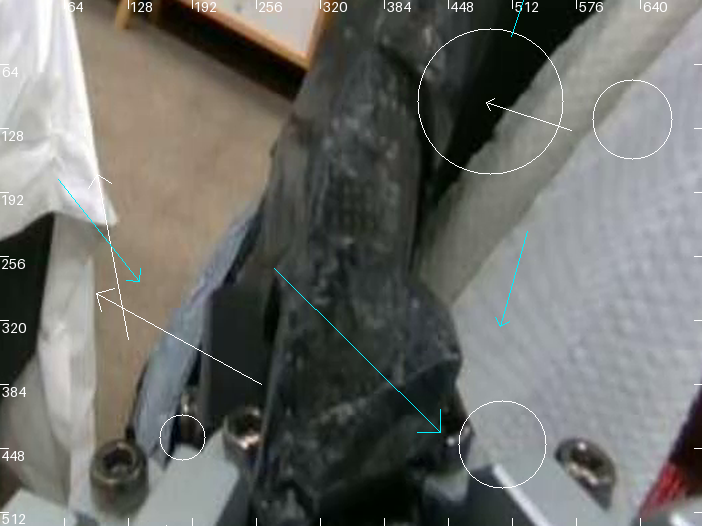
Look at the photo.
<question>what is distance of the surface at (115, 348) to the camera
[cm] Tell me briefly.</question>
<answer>Looks like 92.8cm.</answer>
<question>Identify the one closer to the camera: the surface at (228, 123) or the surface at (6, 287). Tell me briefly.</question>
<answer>The surface at (6, 287) is nearer.</answer>
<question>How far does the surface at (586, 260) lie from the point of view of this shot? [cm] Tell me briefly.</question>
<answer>Estimated at 13.4cm.</answer>
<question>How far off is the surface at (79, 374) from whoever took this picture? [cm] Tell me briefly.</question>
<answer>That's 64.1cm.</answer>
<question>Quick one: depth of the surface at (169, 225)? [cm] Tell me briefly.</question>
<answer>About 121.0cm.</answer>
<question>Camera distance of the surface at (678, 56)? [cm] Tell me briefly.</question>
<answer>12.9cm from the camera.</answer>
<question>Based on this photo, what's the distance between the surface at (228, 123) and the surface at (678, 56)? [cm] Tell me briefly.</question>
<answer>Looks like 157.4cm.</answer>
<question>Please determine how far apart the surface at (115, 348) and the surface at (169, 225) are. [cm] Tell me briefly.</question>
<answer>They're about 31.9cm apart.</answer>
